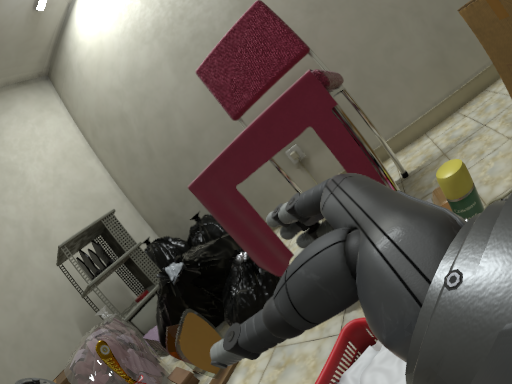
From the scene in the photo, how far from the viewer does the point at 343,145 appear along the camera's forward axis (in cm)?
48.1

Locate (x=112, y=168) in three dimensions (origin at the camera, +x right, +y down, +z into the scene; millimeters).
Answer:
(-1286, -211, 2070)

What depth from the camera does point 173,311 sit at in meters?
0.85

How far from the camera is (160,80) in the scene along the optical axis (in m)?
1.50

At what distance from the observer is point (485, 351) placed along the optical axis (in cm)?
2.1

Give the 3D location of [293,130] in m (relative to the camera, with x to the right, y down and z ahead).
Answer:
(0.076, -0.125, 0.512)

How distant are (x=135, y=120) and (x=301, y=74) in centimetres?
124.5

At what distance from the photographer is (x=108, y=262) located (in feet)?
4.13

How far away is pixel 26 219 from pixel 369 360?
216.7 cm

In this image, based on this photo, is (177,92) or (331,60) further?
(177,92)

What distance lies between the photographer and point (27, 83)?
5.832ft

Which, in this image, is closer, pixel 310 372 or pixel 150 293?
pixel 310 372

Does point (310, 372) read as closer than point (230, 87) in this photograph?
Yes

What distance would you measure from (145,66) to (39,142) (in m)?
1.26

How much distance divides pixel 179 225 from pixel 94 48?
1653 mm

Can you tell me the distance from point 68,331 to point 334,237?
6.480 ft

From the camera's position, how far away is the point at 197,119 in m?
1.52

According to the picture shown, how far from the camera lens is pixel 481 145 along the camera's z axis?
59.0 cm

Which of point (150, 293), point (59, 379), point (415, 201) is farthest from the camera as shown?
point (150, 293)

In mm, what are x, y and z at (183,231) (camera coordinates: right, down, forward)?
(-582, 317, 2005)

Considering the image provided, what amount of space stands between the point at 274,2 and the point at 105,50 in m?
1.37

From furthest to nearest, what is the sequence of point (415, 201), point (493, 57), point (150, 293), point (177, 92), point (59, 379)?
point (177, 92) > point (150, 293) > point (59, 379) > point (493, 57) > point (415, 201)

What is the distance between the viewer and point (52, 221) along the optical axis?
1544mm
